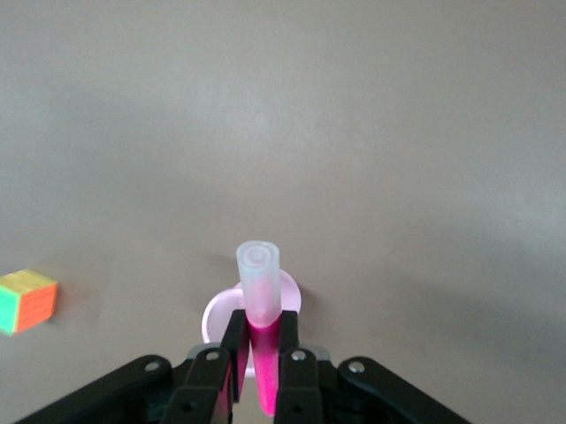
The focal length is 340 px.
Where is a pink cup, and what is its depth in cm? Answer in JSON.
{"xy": [214, 316], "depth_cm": 36.7}
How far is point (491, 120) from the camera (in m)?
0.35
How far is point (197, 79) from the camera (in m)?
0.42
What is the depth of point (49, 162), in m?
0.49
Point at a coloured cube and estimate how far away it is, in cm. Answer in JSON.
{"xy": [26, 301], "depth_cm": 47.1}
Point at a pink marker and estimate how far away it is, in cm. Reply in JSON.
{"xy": [263, 339], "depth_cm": 15.3}
